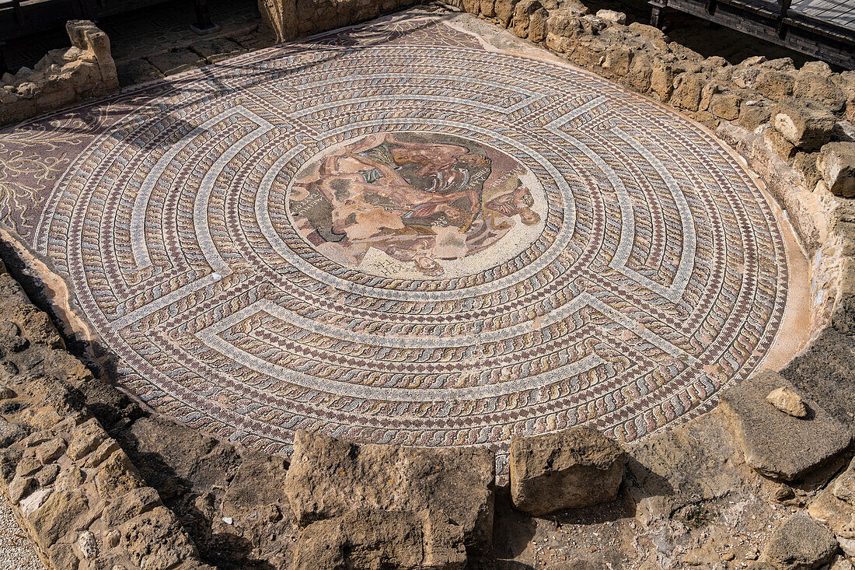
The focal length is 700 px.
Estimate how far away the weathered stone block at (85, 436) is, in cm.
496.1
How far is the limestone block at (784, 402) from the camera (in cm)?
528.9
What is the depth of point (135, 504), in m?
4.570
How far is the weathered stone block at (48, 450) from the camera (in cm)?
490.2
